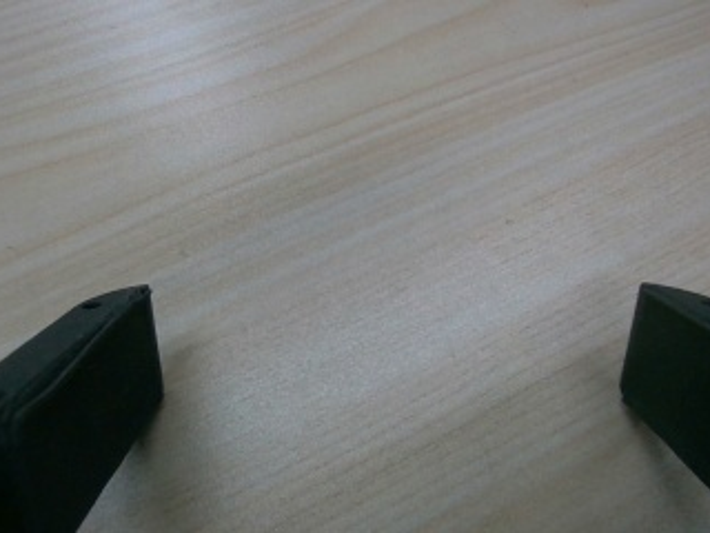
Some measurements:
What is the depth value of the spot at pixel (409, 509)?
0.103 m

Distance of the spot at pixel (580, 58) from the lens?
0.168 m

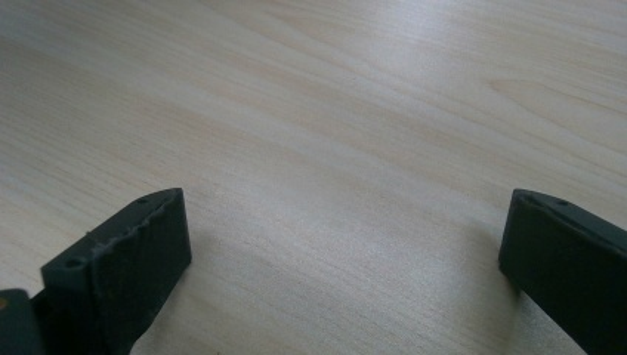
What is the depth value of the spot at pixel (195, 284)?
0.093 m

Distance of the spot at pixel (256, 241) from the lens?
0.098 m

